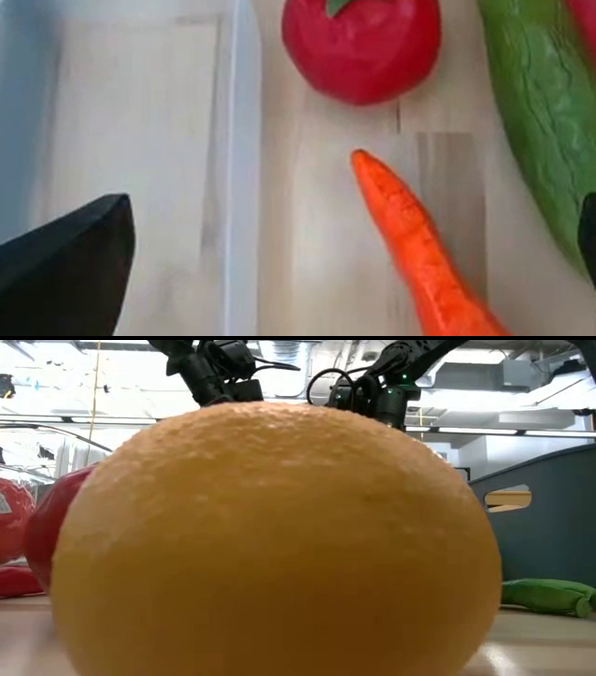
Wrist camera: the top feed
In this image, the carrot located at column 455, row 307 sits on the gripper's right.
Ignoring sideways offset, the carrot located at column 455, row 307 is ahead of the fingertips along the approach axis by 4.0 inches.
